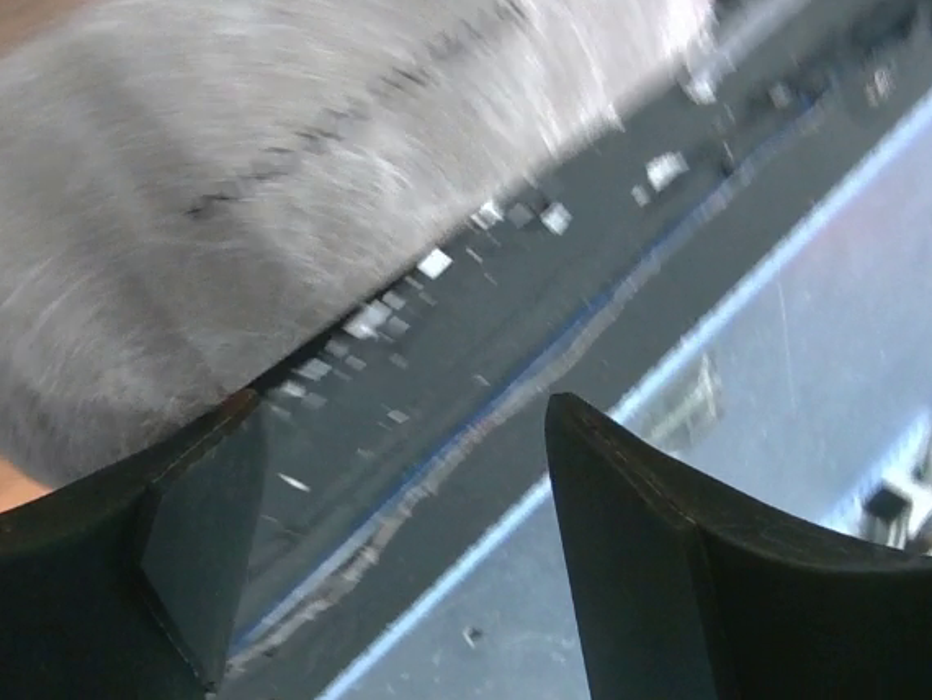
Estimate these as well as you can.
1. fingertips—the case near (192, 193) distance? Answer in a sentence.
The gap is 2.5 inches.
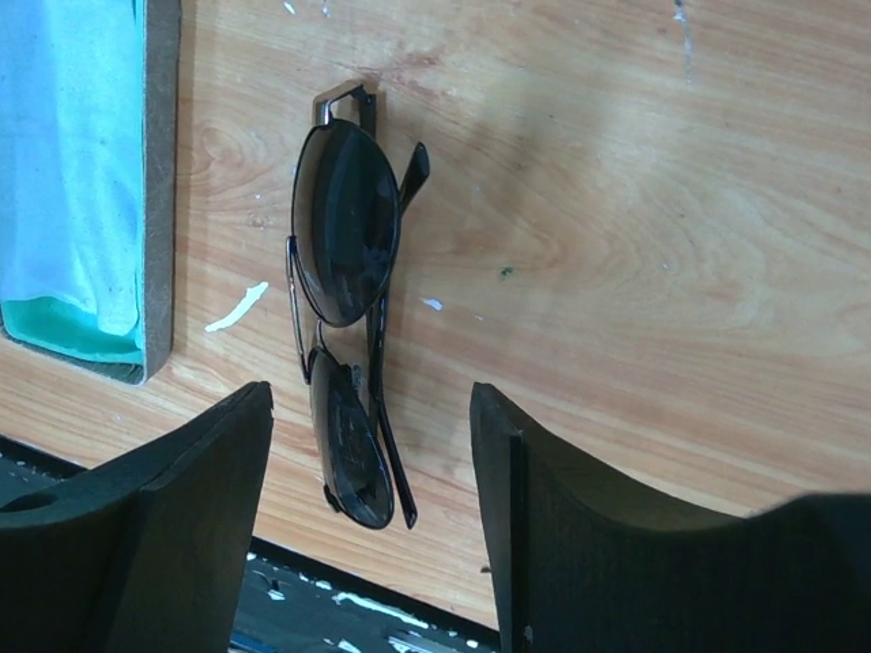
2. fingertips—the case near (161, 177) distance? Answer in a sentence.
The gap is 3.9 inches.
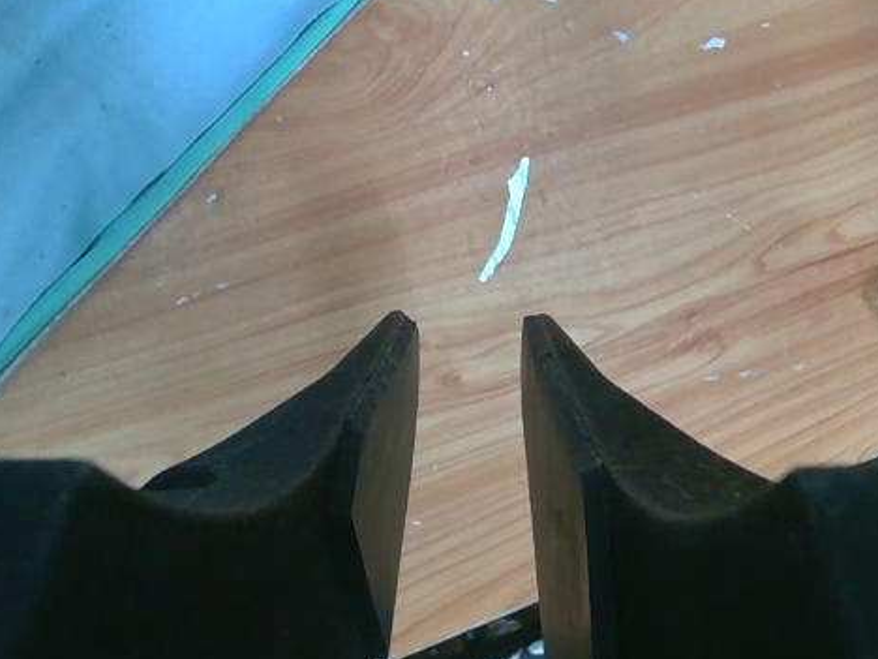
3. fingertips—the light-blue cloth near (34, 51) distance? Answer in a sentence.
The gap is 4.3 inches.
